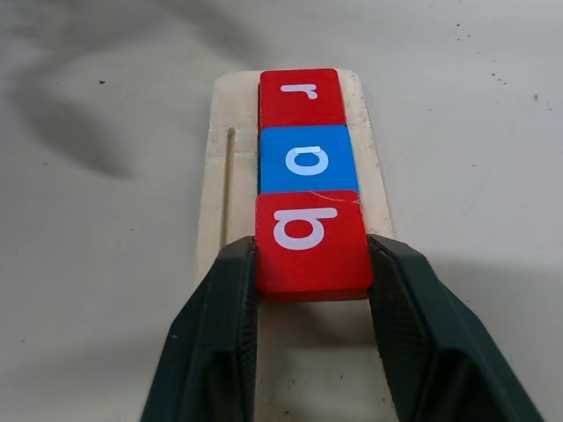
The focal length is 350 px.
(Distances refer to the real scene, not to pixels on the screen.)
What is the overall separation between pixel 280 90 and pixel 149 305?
0.092 m

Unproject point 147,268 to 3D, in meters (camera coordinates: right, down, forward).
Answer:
(-0.041, 0.019, 0.111)

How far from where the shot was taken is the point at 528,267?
10.9cm

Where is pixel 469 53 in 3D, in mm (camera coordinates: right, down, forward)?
(93, -76, 166)

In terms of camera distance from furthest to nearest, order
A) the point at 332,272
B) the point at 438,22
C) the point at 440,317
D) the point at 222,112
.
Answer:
the point at 438,22, the point at 222,112, the point at 332,272, the point at 440,317

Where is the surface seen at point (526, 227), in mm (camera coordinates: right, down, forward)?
(85, 6, 117)

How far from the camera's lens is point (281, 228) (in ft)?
0.321

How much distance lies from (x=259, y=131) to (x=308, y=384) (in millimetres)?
85

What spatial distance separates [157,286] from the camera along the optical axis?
0.355 ft

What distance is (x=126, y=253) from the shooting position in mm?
114

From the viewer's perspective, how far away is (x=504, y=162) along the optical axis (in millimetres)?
131

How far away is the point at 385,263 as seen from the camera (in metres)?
0.080

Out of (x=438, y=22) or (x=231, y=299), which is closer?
(x=231, y=299)

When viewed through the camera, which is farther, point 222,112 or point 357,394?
point 222,112

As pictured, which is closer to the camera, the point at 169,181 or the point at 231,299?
the point at 231,299

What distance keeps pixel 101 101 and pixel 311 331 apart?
13.1 cm

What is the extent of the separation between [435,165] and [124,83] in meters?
0.138

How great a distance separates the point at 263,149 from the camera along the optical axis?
0.119m

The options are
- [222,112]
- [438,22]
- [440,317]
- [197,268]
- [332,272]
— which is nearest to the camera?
[440,317]

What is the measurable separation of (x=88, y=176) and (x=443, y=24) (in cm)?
18.6

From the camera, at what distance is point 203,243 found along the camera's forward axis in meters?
0.114

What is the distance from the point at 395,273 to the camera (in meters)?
0.074

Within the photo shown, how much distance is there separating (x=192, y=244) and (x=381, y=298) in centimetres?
6.3
